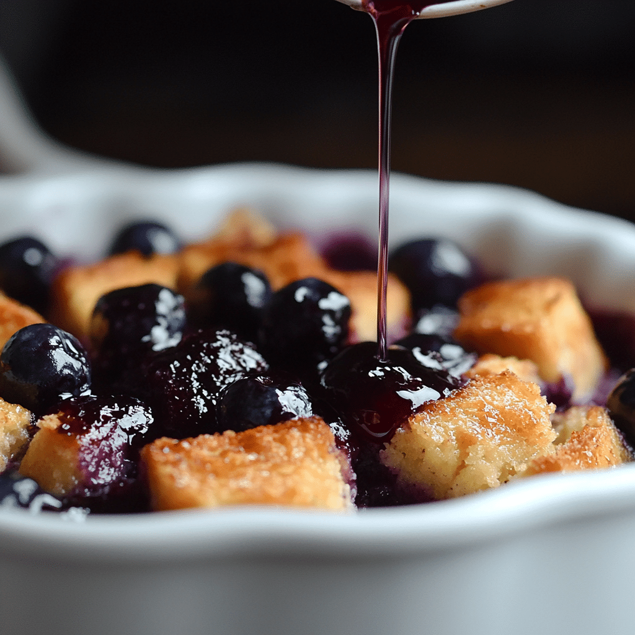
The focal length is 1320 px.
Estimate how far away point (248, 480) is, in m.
0.198
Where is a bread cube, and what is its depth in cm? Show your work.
Location: (249, 469)
Endpoints: (147, 472), (341, 465)
Size in the image = √((341 − 147)² + (472 − 465)²) = 194 px
Physical size ≈ 3.0 cm
Distance from the camera = focal length × physical size / size in the image = 1320 × 3.0 / 194 = 20.4 cm
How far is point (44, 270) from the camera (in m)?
0.292
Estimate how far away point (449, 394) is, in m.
0.229
